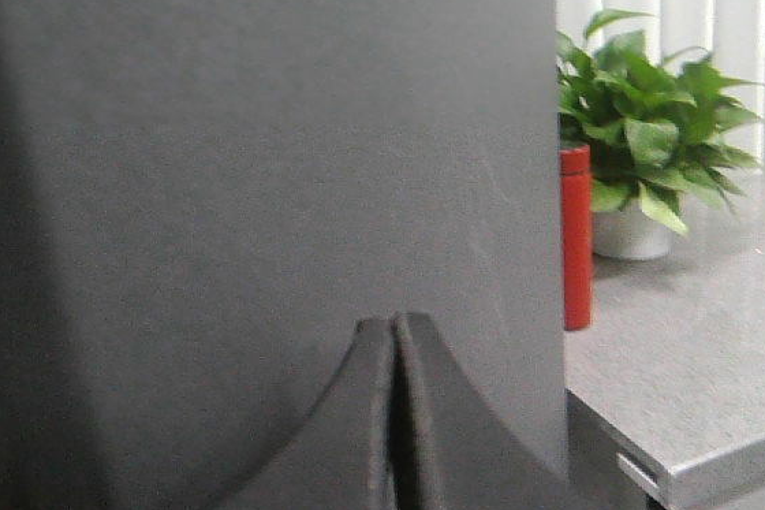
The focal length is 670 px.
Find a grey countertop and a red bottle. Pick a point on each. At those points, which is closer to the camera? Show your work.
Grey countertop: at (719, 368), depth ≈ 74.5 cm
Red bottle: at (575, 237), depth ≈ 82.9 cm
Depths: 74.5 < 82.9
Closer to the camera: grey countertop
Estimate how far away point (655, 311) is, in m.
0.893
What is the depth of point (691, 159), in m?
0.989
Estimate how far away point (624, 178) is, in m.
0.976
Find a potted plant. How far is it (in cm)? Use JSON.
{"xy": [650, 127], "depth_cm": 92.7}
